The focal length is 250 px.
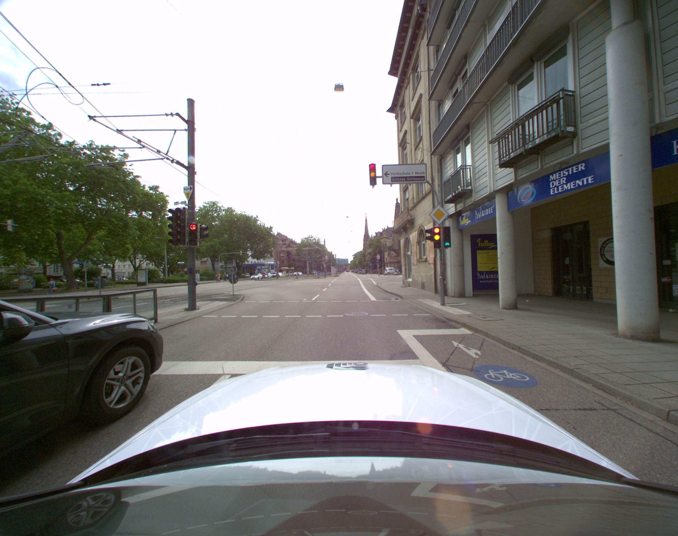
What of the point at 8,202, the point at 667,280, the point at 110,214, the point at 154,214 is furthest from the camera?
the point at 154,214

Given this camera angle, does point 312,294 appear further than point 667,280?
Yes

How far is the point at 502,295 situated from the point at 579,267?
5.10 meters

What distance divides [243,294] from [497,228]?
47.3 ft

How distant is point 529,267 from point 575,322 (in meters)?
6.98

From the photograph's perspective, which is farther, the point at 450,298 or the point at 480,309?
the point at 450,298

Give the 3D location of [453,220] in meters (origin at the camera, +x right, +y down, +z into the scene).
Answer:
(5.28, -2.16, 12.15)

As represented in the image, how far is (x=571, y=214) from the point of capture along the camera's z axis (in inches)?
392

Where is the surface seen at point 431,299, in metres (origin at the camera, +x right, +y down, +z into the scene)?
(4.17, 1.51, 12.02)

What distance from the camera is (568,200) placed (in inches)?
399

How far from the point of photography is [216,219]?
254ft

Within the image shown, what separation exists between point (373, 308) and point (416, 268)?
355 inches

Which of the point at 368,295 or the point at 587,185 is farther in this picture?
the point at 368,295

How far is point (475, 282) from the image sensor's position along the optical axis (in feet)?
40.1

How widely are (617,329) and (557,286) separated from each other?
7.41 meters

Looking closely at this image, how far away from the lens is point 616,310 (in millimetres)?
4883

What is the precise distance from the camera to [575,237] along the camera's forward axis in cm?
1209

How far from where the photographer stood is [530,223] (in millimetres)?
12118

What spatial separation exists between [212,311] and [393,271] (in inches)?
2257

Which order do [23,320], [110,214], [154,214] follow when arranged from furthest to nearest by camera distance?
[154,214]
[110,214]
[23,320]

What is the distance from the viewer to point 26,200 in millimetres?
24511

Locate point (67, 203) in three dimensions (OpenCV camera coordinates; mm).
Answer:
(-28099, -6351, 25794)

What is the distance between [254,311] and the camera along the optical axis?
999cm
